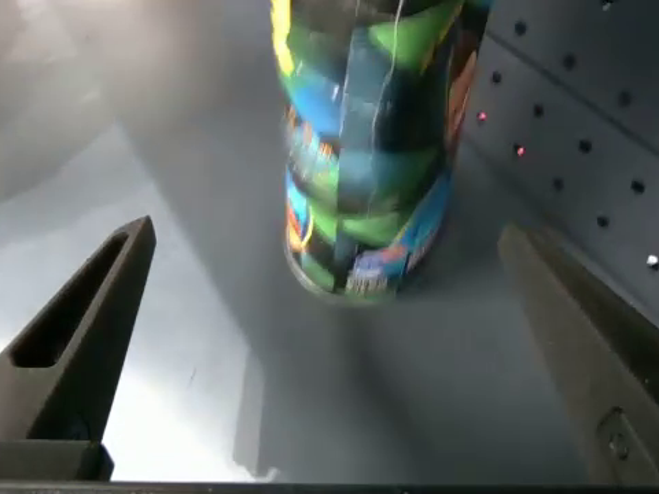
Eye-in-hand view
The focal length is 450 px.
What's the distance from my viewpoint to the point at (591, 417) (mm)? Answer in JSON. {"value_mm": 88}
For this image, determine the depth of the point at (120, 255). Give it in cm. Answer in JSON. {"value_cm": 10.0}
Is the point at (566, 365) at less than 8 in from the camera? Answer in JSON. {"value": true}
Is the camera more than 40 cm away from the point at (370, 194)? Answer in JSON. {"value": false}
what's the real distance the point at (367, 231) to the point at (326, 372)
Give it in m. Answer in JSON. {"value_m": 0.073}
